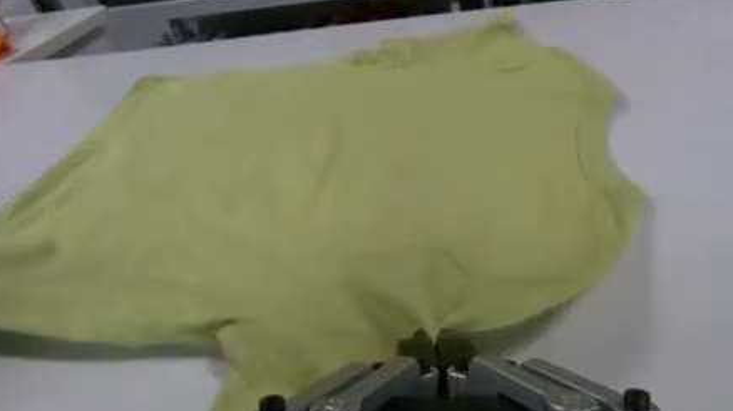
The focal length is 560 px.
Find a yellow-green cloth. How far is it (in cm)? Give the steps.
Position in the image: (295, 213)
Edge pixels: (18, 331), (608, 84)
Size in pixels = √((608 - 18)² + (331 - 84)²) = 640 px
Physical size ≈ 47.4 cm
Distance from the camera = focal length · physical size / size in pixels = 560 · 47.4 / 640 = 41.5 cm
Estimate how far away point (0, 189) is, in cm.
52.4
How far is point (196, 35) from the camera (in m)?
1.459
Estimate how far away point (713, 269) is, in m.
0.312
